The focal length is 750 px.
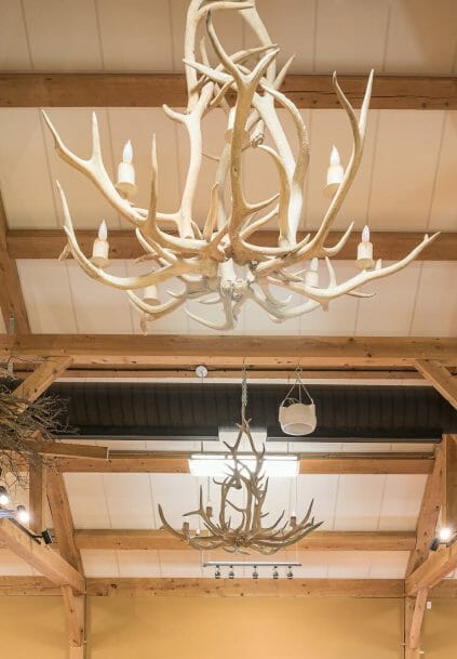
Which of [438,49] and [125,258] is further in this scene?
[125,258]

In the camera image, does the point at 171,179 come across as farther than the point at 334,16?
Yes

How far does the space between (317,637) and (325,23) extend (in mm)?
8739

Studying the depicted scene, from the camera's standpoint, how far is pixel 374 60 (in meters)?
5.32

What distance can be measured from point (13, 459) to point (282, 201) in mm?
2635

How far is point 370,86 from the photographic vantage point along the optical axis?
103 inches

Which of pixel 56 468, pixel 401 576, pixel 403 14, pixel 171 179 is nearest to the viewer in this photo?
pixel 403 14

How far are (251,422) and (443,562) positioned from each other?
3171 mm

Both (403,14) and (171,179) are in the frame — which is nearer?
(403,14)

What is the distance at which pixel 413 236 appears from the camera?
20.9 ft

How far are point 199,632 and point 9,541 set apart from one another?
429cm

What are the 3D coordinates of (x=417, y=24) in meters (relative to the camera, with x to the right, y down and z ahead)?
(1.27, -2.05, 5.05)

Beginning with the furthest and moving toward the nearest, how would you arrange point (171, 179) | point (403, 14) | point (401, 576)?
point (401, 576)
point (171, 179)
point (403, 14)

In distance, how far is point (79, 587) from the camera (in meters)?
10.7

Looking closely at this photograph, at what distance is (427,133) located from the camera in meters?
5.71

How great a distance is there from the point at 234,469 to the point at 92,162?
14.6ft

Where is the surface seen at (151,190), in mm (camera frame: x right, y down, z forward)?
(-257, -463, 2510)

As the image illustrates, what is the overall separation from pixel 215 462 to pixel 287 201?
206 inches

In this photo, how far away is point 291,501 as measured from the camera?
9.99 m

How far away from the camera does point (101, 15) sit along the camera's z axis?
16.6ft

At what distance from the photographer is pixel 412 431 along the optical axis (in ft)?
24.9

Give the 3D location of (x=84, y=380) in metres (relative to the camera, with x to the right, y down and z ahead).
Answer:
(-1.59, 0.56, 8.28)

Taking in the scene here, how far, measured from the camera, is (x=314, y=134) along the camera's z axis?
226 inches
